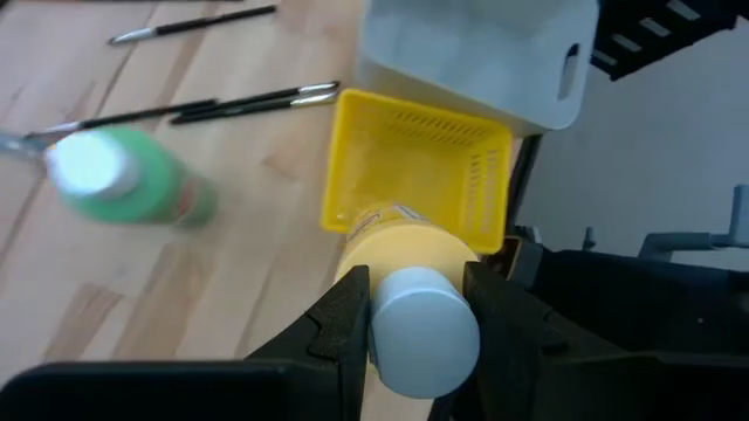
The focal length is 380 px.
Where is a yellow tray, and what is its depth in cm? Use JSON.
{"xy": [419, 156], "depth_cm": 36.3}
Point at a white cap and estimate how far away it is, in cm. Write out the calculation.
Position in the image: (425, 326)
Opposite edges: (420, 398), (429, 269)
Apparent span = √((429 - 420)² + (398 - 269)²) = 129 px
Real span ≈ 3.0 cm
Distance from the camera = focal length × real span / apparent span = 380 × 3.0 / 129 = 8.8 cm
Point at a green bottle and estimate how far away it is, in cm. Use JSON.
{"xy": [123, 181], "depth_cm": 16.6}
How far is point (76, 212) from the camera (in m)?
0.297
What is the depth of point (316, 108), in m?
0.348
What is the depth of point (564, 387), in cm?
5.3
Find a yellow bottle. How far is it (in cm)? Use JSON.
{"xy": [414, 255], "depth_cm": 11.3}
